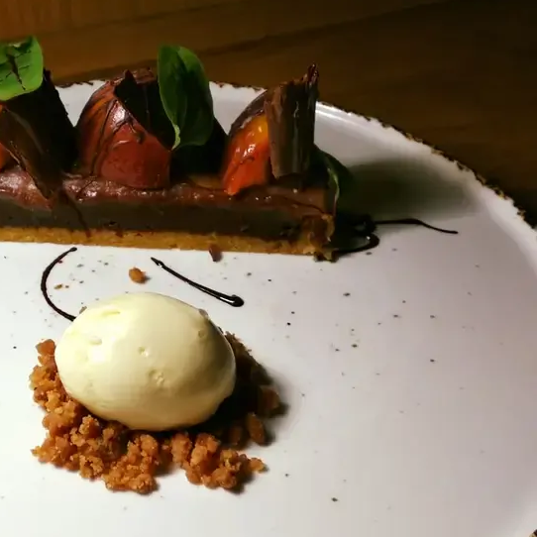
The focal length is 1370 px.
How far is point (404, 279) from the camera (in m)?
0.392
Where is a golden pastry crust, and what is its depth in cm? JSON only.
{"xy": [132, 239], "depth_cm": 41.4}
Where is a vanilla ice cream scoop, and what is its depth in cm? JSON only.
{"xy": [147, 363], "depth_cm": 34.0}
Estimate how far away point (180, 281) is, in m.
0.398
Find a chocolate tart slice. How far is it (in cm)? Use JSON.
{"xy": [130, 170], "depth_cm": 40.2}
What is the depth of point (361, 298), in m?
0.388
